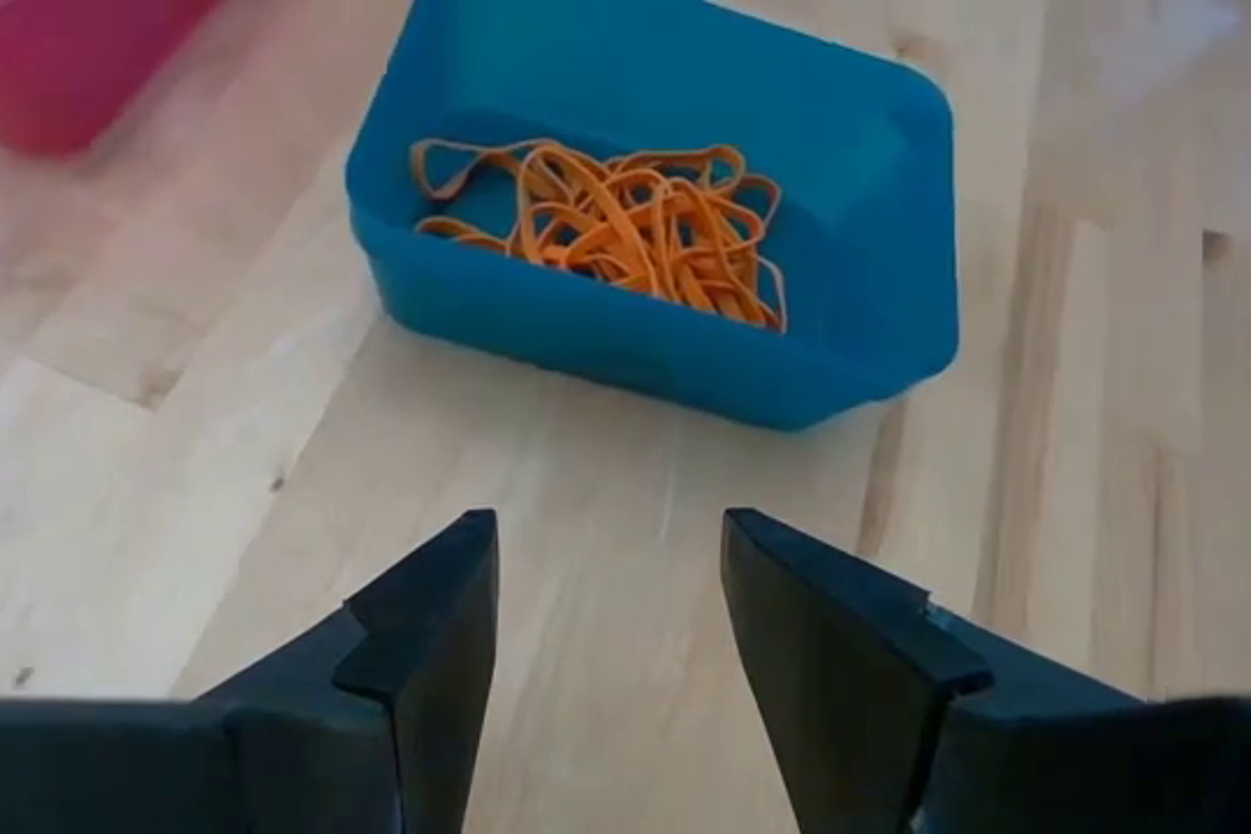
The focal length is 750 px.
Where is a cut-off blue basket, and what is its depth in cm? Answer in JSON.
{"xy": [619, 77], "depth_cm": 28.4}
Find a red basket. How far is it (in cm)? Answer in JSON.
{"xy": [33, 68], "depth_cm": 22.5}
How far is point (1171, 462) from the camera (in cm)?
30.6
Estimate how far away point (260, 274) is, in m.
0.262
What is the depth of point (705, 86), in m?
0.282
